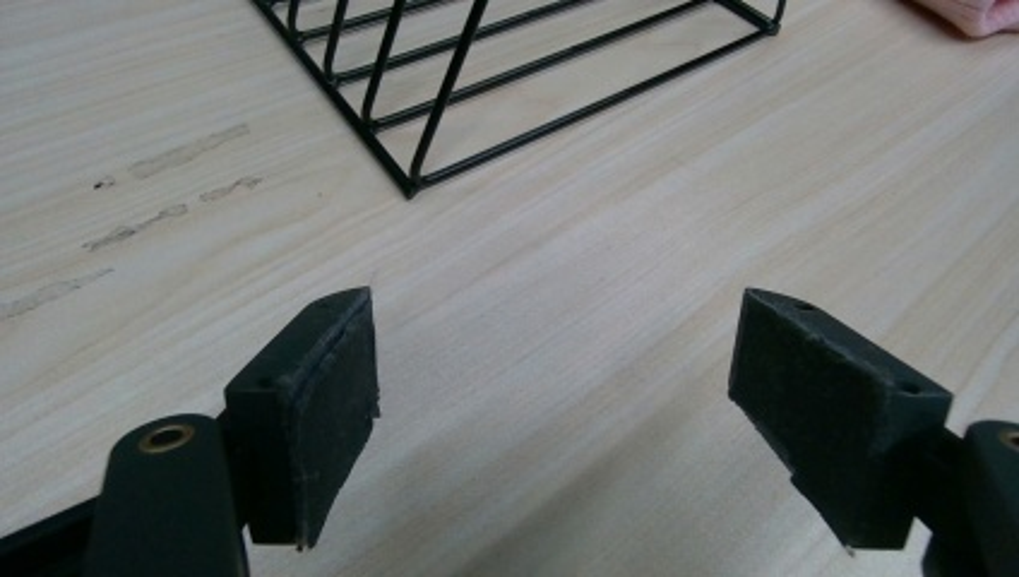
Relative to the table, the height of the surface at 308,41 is 0.0 cm.
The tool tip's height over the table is 3.4 cm.
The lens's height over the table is 13.3 cm.
